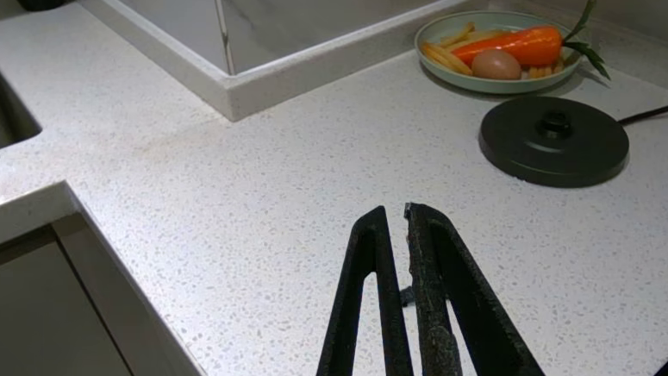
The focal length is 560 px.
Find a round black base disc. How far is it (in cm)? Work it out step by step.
Position in the image: (552, 140)
Edges: (478, 134), (628, 150)
Span in pixels = √((628 - 478)² + (150 - 134)²) = 151 px
True span ≈ 14.0 cm
Distance from the camera = focal length × true span / span in pixels = 560 × 14.0 / 151 = 51.9 cm
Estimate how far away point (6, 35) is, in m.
0.791
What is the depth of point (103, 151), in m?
0.570
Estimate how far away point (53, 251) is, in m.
0.585
